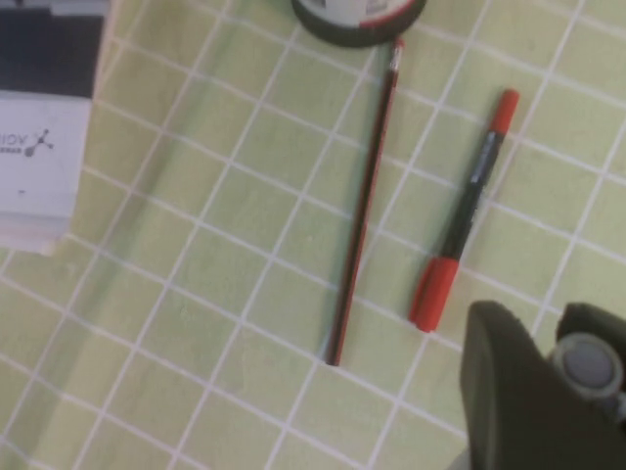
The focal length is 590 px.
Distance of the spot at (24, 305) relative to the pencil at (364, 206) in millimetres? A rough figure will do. 206 mm.
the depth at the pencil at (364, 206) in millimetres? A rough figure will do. 333 mm.
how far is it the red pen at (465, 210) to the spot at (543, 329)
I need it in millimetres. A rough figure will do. 75 mm.
